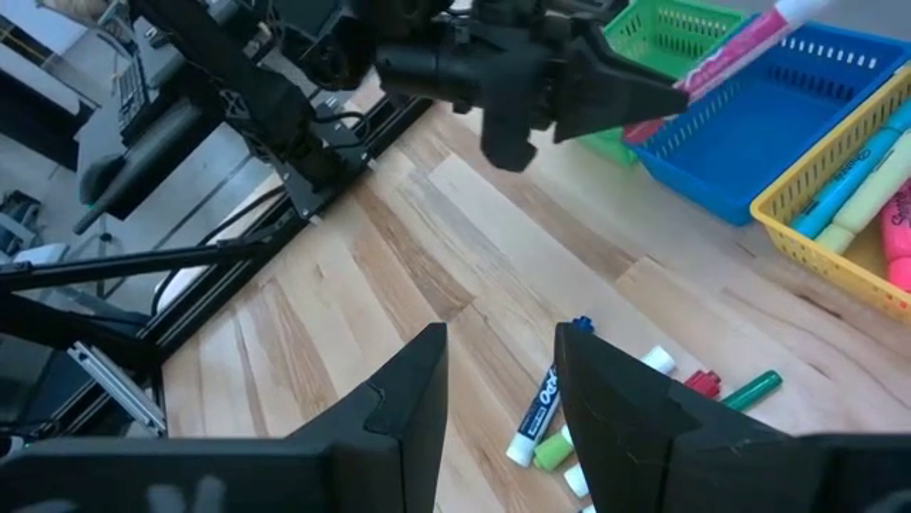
fingertips → the blue dry-erase marker near (812, 221)	30 centimeters
the blue bin near (722, 150) side-to-side offset from the fingertips	right by 21 centimeters
the green-capped marker near (555, 449) left or right of hand	right
the yellow bin near (851, 270) offset from the jaw tips along pointing direction	14 centimeters
gripper line to the green-capped marker near (555, 449), vertical (wrist cam)	down by 19 centimeters
